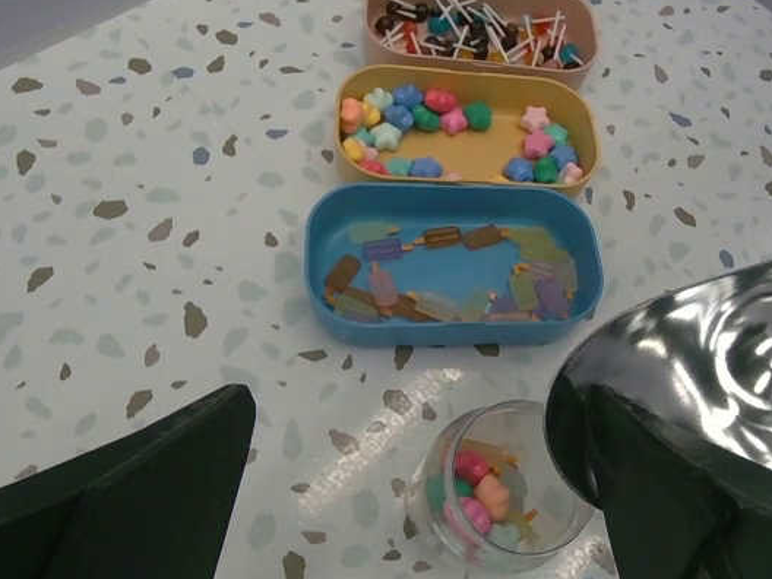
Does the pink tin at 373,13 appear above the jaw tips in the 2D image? Yes.
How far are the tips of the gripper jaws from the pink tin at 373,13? I'd put it at 16.2 inches.
